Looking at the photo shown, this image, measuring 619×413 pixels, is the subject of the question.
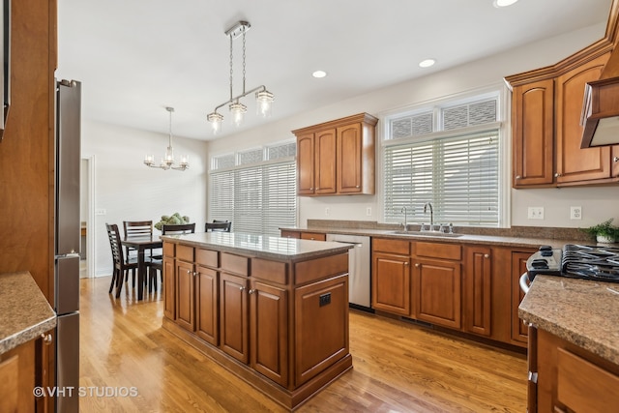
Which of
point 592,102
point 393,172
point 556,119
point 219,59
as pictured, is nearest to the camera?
point 592,102

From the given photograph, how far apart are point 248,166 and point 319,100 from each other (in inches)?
87.0

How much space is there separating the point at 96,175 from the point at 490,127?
588 cm

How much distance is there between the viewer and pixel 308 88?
3881mm

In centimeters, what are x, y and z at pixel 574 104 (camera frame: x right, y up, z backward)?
(200, 77, -232)

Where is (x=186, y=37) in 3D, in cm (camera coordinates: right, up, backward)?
(-109, 149, -270)

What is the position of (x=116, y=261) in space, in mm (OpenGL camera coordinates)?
(-2637, -753, -4188)

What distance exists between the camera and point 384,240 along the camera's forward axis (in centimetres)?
321

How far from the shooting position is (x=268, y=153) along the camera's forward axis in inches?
221

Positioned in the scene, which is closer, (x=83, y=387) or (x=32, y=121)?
(x=32, y=121)

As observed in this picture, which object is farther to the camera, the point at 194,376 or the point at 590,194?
the point at 590,194

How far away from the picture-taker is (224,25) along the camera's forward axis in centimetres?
254

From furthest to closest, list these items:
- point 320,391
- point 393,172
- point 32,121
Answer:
point 393,172, point 320,391, point 32,121

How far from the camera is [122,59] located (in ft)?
10.2

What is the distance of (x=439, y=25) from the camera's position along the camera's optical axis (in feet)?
8.34

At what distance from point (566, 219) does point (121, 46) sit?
4.32 metres

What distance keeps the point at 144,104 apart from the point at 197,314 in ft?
11.2

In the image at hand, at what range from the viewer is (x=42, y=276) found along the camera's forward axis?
52.7 inches

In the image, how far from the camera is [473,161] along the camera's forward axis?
3234 mm

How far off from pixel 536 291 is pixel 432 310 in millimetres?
1937

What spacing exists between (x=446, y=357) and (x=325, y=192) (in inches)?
92.4

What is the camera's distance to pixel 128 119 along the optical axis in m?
5.20

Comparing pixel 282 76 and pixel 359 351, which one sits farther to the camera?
pixel 282 76
